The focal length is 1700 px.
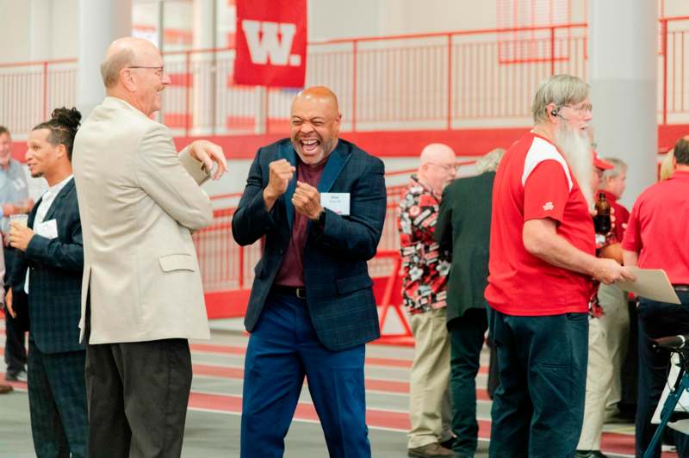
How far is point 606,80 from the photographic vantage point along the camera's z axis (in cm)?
1547

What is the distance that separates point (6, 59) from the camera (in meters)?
32.6

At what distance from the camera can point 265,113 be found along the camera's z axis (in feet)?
90.3

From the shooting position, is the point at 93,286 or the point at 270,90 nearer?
the point at 93,286

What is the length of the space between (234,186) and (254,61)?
10174mm

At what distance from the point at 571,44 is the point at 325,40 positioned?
4431 mm

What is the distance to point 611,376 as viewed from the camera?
10.8 meters

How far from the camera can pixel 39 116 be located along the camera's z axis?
3085 cm

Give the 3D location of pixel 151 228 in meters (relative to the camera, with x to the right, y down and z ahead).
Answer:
(-0.72, 0.00, 6.29)

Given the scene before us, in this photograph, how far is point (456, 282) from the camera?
10267 mm

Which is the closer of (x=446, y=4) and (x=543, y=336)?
(x=543, y=336)

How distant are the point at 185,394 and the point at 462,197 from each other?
410 cm

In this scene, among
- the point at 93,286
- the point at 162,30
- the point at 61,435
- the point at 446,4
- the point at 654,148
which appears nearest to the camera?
the point at 93,286

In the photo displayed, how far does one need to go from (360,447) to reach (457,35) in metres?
19.0

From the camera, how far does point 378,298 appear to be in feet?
73.3

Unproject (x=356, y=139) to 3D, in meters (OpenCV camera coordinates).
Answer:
(0.16, -1.22, 23.07)

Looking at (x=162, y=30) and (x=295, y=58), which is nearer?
(x=295, y=58)

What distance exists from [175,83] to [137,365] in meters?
23.1

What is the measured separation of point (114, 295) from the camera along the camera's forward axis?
20.8 feet

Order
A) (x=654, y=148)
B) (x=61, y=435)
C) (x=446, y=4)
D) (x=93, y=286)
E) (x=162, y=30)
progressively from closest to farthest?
(x=93, y=286), (x=61, y=435), (x=654, y=148), (x=446, y=4), (x=162, y=30)

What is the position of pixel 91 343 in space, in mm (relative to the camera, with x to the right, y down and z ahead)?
(-960, 433, 6443)

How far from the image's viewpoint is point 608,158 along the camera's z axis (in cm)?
1243

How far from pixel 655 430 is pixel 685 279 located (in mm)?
851
